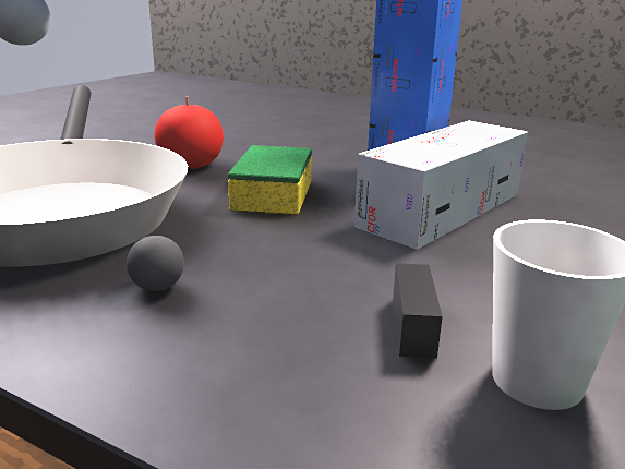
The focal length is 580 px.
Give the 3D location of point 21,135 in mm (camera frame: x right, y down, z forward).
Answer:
(-404, -137, 809)

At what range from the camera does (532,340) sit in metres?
0.29

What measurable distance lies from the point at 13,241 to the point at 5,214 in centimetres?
12.8

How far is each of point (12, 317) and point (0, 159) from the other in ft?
0.89

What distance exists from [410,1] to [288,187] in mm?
216

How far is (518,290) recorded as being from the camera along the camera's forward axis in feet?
0.94

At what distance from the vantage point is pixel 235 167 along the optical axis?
567 mm

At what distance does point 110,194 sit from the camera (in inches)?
23.22

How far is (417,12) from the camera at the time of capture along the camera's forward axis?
0.55 meters

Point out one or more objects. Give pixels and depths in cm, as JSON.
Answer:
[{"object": "sponge", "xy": [271, 180], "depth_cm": 54.7}, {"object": "box", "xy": [413, 55], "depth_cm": 57.0}, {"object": "cup", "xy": [555, 308], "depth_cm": 27.8}, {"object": "ball", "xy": [155, 263], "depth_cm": 39.8}]

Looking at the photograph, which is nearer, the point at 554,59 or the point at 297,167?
the point at 297,167

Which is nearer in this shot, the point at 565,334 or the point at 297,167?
the point at 565,334

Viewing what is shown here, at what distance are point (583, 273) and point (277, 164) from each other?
0.33m

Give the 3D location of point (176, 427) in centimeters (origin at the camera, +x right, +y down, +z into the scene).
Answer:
(-6.9, 9.7, 29.5)

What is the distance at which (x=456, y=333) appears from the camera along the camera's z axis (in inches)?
14.83

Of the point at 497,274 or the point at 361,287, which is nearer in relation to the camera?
the point at 497,274

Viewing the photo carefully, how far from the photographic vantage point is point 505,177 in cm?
58.7

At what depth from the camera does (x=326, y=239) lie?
0.51 meters
